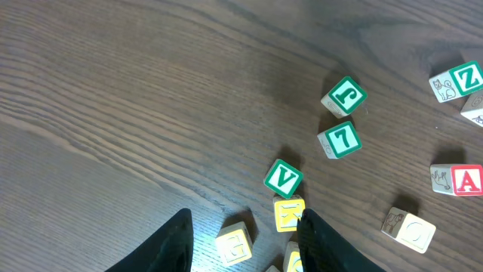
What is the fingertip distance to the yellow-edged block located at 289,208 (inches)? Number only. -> 6
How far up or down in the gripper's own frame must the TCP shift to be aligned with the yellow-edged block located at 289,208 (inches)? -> down 4
